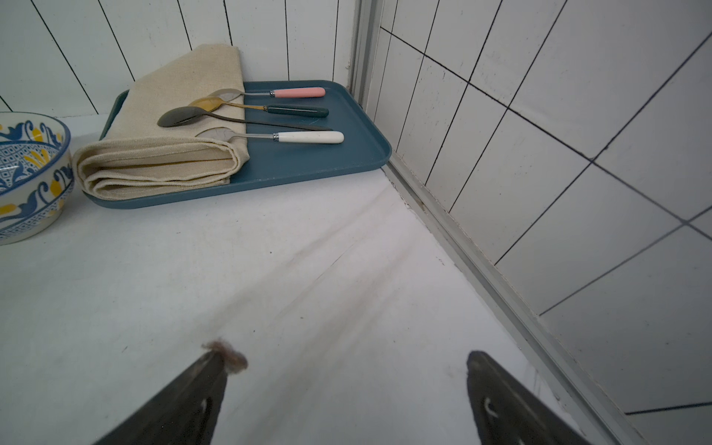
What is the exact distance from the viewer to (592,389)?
22.1 centimetres

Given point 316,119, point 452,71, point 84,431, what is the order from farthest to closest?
point 316,119, point 452,71, point 84,431

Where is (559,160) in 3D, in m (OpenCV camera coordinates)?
(0.192, -0.053, 0.227)

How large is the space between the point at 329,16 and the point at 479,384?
1.525ft

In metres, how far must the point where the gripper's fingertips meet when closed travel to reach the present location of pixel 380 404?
0.084

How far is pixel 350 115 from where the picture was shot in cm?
39.4

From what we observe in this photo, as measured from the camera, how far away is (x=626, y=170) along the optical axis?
0.632 feet

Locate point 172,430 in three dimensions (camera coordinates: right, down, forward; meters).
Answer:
(-0.048, 0.052, 0.067)

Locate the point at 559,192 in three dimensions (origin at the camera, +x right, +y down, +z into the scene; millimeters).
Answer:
(195, -26, 231)

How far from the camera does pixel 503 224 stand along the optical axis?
0.936 feet

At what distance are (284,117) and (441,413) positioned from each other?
1.197ft

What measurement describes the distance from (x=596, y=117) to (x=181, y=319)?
0.348 metres

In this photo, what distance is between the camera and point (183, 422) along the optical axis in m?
0.072

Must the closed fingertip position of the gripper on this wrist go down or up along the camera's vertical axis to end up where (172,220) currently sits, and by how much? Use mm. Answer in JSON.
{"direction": "up", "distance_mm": 52}

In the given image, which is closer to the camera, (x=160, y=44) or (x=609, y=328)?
(x=609, y=328)

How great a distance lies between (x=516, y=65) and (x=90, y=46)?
19.04 inches

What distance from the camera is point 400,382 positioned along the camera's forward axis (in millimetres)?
165

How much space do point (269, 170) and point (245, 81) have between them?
0.204 m

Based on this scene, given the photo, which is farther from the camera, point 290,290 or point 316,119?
point 316,119

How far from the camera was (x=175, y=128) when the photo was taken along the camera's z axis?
29.1cm

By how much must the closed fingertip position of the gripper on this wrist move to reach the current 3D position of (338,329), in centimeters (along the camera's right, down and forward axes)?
(-0.8, 2.2, 8.7)

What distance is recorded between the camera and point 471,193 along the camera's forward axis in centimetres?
31.7

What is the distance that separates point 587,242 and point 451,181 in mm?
159

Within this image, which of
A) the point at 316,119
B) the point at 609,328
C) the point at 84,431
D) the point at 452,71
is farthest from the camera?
the point at 316,119

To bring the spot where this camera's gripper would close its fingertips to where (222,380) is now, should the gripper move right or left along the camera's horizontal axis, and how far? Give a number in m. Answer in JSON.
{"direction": "left", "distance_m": 0.048}

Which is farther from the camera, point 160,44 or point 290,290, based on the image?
point 160,44

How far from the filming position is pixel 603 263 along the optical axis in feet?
0.696
